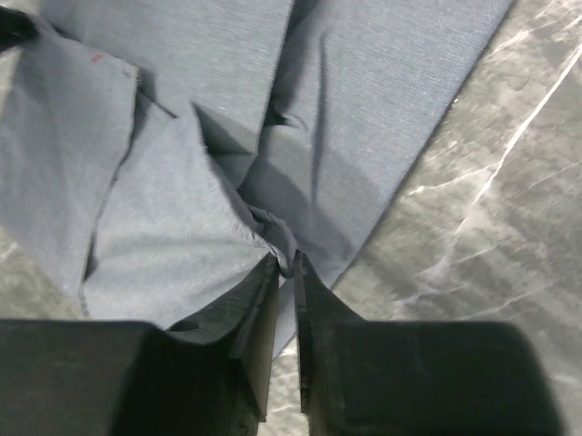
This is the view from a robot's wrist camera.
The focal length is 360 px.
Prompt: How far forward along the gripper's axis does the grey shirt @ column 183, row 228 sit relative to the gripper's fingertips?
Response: Roughly 24 millimeters

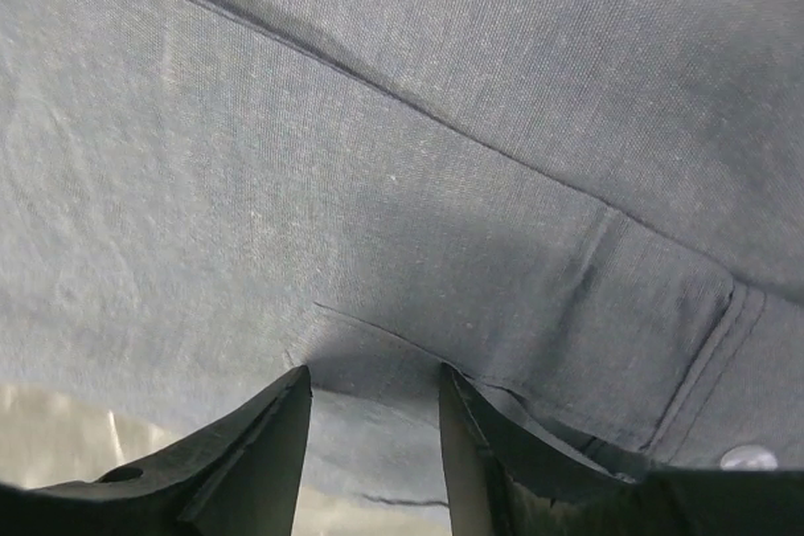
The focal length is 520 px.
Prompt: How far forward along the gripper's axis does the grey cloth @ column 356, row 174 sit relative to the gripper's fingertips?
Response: Roughly 22 millimeters

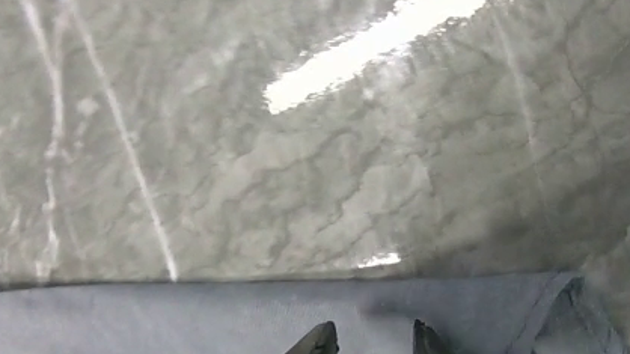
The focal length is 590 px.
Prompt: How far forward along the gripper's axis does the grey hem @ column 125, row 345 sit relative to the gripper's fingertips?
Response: Roughly 42 millimeters

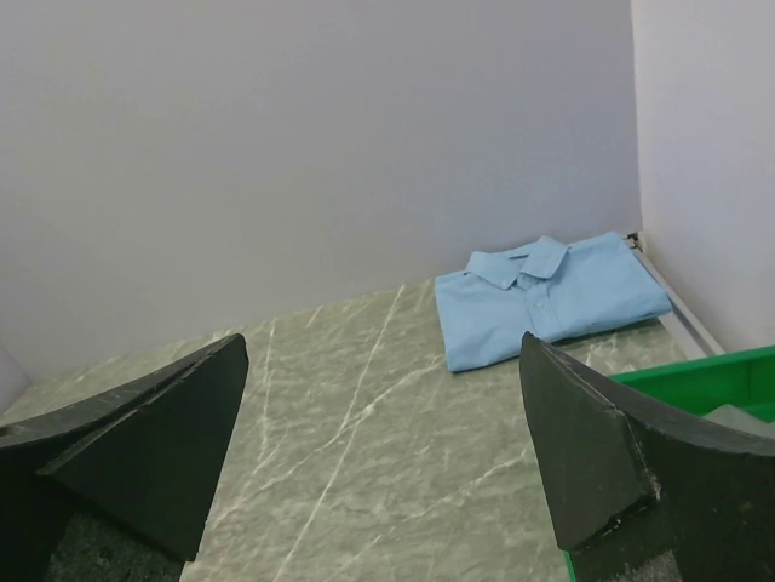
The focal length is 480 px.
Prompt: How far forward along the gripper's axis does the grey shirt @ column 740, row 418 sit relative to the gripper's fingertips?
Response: Roughly 102 millimeters

